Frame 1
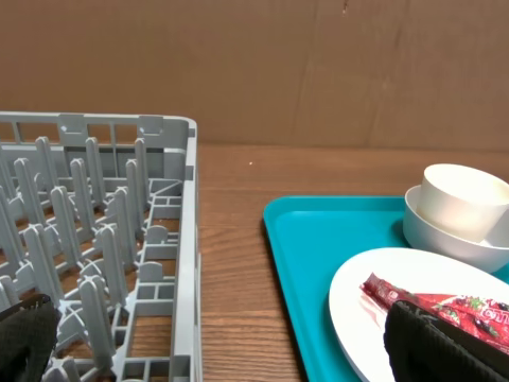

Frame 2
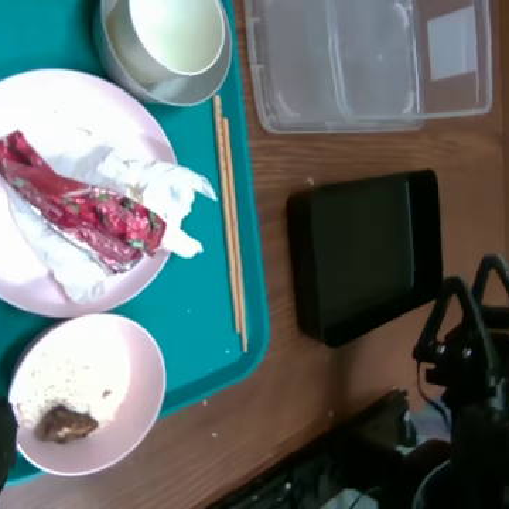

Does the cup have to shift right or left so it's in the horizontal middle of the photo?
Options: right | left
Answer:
right
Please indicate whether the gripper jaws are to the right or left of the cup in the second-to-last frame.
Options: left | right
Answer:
left
